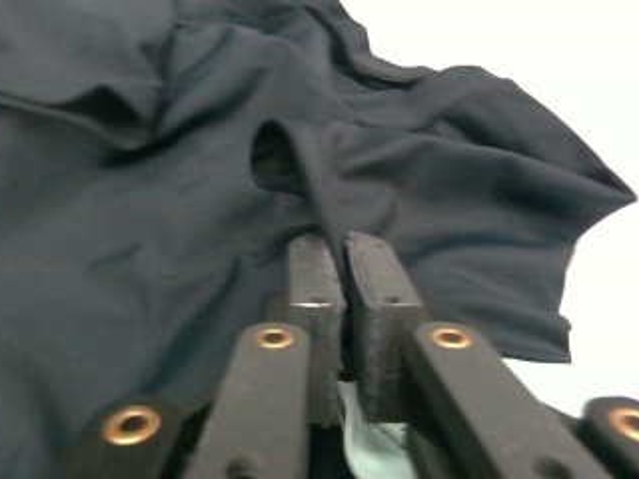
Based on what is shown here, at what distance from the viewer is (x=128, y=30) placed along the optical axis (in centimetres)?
17.0

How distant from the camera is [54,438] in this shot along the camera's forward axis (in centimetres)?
11.1

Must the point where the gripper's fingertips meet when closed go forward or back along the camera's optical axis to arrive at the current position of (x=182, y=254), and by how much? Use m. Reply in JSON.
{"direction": "forward", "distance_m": 0.032}

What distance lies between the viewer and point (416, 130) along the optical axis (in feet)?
0.647

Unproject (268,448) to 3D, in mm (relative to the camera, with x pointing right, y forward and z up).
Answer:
(-6, 49, -24)

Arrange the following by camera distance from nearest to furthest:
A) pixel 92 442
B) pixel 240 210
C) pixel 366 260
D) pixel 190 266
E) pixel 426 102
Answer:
pixel 92 442 < pixel 366 260 < pixel 190 266 < pixel 240 210 < pixel 426 102

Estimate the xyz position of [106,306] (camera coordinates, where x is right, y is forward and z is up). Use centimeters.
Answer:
(-6.7, 13.2, -2.1)

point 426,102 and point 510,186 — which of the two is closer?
point 510,186

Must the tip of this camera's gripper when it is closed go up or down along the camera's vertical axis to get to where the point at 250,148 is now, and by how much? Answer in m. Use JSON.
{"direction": "up", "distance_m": 0.043}

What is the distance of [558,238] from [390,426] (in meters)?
0.120

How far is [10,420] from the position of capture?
0.112 meters

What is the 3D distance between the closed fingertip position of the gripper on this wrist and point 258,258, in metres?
0.030

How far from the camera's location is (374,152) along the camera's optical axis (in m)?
0.167

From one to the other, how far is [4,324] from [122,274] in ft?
0.118

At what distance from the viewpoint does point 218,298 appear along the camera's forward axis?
119mm

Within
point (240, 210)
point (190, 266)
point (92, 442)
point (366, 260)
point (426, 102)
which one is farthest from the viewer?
point (426, 102)

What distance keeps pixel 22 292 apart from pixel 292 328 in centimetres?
10.6

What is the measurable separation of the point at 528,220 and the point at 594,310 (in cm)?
4.5

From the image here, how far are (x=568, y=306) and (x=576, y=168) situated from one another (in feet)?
0.181

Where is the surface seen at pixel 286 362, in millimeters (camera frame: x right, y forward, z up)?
(-5, 64, -18)

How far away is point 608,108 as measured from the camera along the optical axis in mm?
243

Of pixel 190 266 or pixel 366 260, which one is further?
pixel 190 266

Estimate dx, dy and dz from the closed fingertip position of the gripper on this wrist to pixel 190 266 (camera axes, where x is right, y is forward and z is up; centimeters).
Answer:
(-4.4, 2.3, -0.2)

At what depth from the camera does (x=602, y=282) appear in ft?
0.595

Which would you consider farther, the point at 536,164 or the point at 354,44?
the point at 354,44

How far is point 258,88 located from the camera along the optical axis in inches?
7.12

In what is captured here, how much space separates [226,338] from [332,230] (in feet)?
0.126
